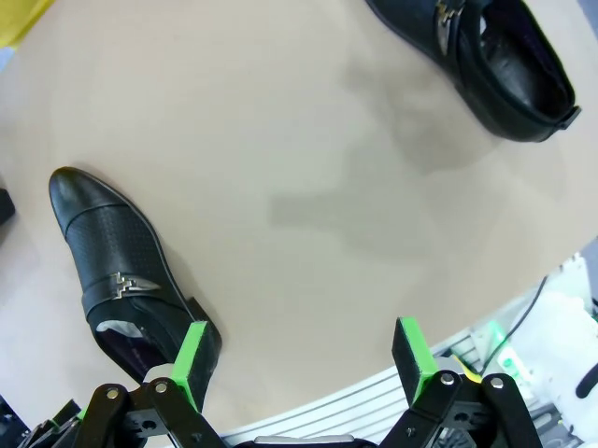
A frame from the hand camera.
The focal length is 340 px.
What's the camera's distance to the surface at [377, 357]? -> Depth: 13.8 inches.
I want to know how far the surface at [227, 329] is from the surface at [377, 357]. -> About 6.6 inches.
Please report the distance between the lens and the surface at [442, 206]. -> Roughly 11.9 inches from the viewpoint.
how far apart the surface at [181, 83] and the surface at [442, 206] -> My estimate is 10.8 inches.
